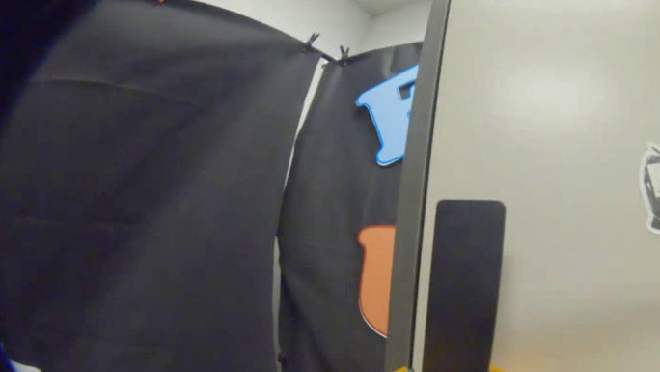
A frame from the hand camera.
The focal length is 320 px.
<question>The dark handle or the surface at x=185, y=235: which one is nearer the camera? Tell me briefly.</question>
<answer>That would be the dark handle.</answer>
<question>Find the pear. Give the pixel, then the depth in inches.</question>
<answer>There isn't a pear in this view.</answer>
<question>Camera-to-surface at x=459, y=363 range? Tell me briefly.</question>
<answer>4.5 inches.</answer>
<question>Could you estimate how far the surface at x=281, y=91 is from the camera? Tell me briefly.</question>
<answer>The surface at x=281, y=91 sits about 39.1 inches away.</answer>
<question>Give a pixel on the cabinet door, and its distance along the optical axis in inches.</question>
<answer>x=641, y=282, 3.4 inches</answer>
